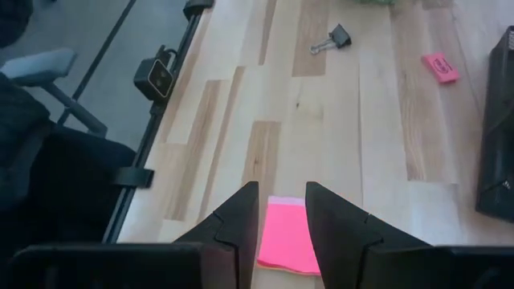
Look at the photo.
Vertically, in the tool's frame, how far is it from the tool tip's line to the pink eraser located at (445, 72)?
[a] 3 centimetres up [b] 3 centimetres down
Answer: a
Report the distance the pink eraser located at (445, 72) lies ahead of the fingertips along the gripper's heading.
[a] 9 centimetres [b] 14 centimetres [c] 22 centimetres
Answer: c
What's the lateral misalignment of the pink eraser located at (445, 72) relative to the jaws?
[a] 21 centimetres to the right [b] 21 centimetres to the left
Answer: a
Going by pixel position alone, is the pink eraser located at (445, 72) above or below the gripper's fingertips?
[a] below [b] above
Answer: b
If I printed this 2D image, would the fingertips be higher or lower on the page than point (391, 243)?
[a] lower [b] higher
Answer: b
